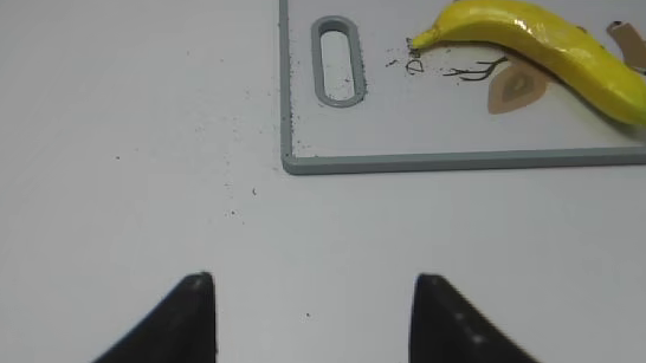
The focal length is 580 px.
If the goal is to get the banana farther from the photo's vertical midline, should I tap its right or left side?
left
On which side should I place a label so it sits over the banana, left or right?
right
